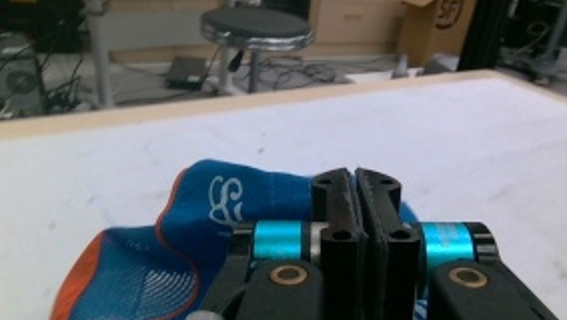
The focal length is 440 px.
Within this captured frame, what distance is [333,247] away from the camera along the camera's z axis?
0.08 m

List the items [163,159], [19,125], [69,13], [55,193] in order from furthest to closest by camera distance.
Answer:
[69,13]
[19,125]
[163,159]
[55,193]

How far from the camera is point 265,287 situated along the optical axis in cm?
6.7

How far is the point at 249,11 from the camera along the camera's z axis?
1363 mm

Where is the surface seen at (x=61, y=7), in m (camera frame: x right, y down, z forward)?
(-1.190, -0.820, 2.457)

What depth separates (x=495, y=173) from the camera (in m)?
0.41

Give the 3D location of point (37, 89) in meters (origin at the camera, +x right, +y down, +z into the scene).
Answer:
(-0.812, -0.233, 1.502)

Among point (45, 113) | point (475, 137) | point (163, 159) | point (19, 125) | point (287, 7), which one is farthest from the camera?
point (287, 7)

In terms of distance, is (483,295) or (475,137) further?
(475,137)

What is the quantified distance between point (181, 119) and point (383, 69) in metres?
2.73

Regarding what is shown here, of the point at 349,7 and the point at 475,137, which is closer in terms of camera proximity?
the point at 475,137

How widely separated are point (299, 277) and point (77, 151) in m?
0.35

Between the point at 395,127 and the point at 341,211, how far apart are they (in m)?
0.41

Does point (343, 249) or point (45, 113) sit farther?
point (45, 113)

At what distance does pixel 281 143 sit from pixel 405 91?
0.859 feet

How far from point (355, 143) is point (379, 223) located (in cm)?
35.9

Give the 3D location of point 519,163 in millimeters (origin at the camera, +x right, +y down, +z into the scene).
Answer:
(247, 3, 439)

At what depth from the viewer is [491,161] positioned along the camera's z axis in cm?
43.5

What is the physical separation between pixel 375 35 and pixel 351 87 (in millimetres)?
2828

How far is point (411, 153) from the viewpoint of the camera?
1.417 ft

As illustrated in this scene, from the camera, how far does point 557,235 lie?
12.90 inches

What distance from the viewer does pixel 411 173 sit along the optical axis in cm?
39.5

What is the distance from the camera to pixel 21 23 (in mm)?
2426
